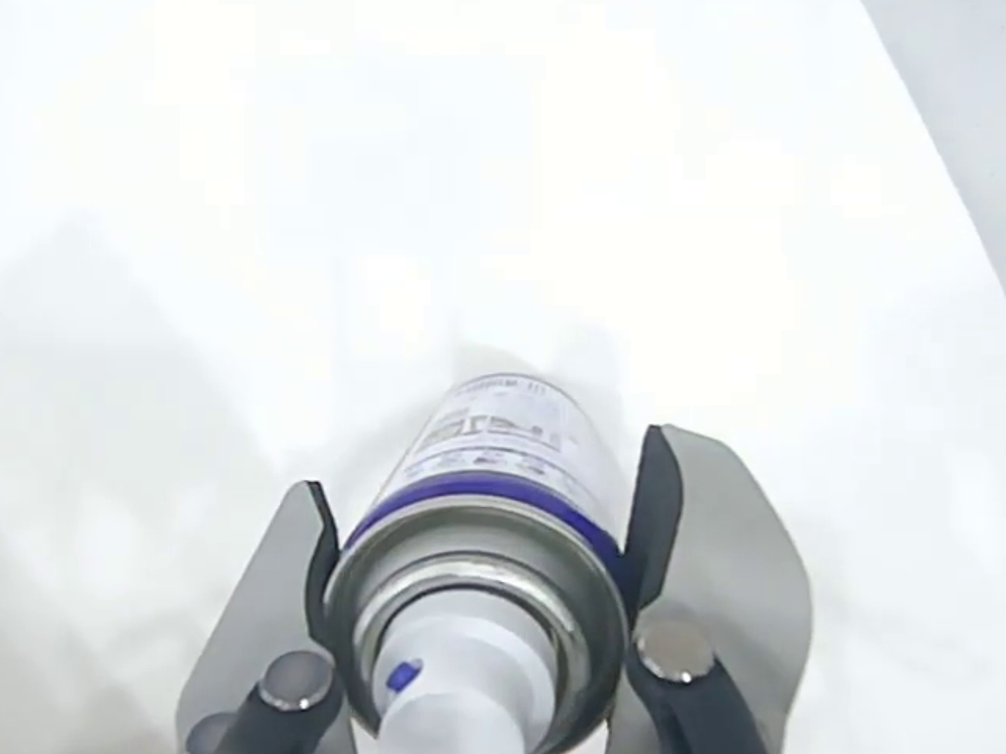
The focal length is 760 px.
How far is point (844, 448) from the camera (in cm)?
19.1
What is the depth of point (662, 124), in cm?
17.2
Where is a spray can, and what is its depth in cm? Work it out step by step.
Location: (492, 567)
Edge pixels: (327, 596), (615, 581)
Apparent size = sqrt((615 - 327)^2 + (596 - 581)^2) = 288 px
Real size ≈ 3.7 cm
Depth = focal length * real size / apparent size = 760 * 3.7 / 288 = 9.8 cm
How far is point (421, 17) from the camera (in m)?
0.171
